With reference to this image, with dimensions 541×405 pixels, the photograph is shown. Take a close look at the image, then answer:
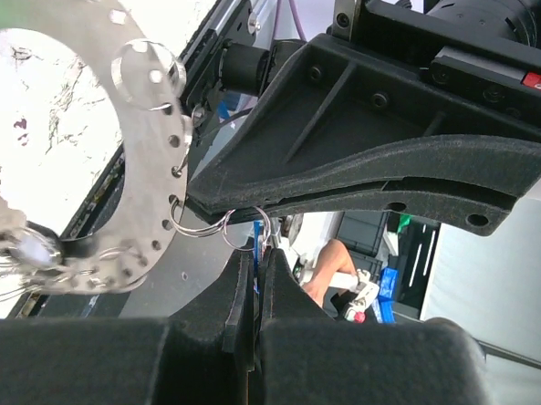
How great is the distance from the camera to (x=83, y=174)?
322 millimetres

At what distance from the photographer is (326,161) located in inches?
5.15

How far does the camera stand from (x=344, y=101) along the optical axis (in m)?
0.145

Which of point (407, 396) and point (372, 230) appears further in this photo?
point (372, 230)

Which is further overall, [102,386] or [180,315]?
[180,315]

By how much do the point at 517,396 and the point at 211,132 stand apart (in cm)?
298.5

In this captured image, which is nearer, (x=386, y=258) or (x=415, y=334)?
(x=415, y=334)

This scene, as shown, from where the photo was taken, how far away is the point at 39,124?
0.267m

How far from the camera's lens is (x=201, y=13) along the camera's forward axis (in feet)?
1.379

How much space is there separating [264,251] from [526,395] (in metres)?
3.167

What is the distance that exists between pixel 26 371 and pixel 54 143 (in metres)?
0.299

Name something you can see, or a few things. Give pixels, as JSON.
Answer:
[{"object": "keyring", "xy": [151, 170]}]

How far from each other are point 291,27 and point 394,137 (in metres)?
0.659

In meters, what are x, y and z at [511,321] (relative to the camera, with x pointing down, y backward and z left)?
(0.878, -2.555, -1.777)

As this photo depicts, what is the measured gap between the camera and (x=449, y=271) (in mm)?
2748

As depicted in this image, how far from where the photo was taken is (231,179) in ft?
0.426

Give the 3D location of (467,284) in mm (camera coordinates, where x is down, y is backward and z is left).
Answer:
(629, -2693, -1520)

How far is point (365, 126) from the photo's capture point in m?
0.139
